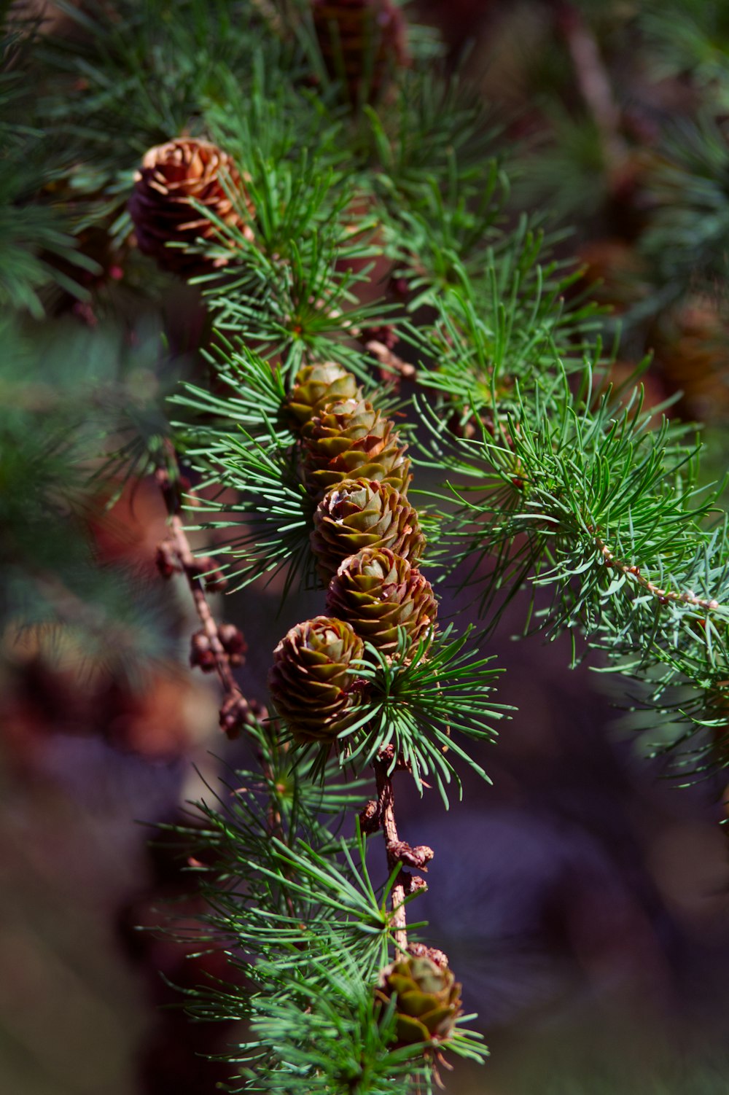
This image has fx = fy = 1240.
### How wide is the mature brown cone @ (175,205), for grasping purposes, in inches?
1.1 in.

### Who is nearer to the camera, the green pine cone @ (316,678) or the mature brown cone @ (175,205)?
The green pine cone.

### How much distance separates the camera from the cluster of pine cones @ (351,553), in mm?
247 mm.

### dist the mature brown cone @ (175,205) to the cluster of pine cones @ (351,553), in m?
0.101 m.

